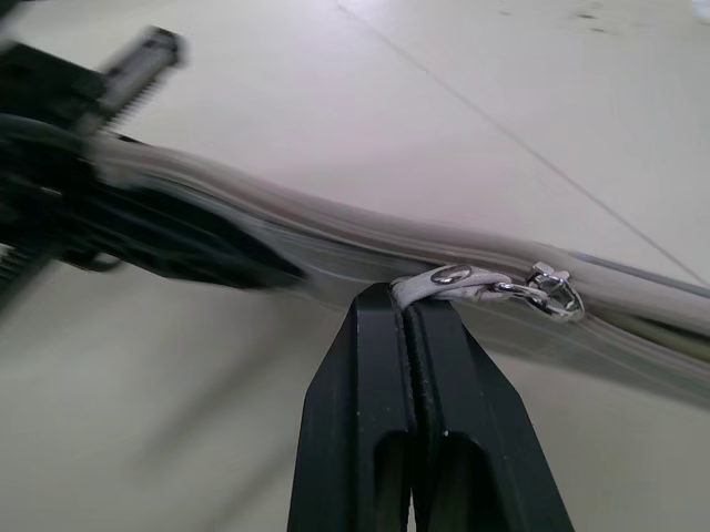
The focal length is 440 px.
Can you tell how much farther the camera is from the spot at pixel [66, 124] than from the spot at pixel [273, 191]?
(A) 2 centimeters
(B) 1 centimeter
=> A
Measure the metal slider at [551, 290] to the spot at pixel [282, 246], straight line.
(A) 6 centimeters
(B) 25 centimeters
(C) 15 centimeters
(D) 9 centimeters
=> A
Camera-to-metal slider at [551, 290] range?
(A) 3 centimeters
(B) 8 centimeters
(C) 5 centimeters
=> B
